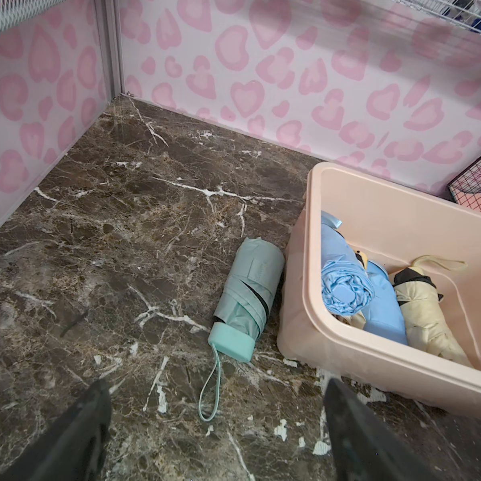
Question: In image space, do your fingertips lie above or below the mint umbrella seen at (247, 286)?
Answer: below

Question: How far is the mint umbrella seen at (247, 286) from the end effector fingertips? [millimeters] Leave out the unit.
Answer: 253

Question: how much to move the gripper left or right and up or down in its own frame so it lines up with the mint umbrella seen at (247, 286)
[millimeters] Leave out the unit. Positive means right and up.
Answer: [40, -118]

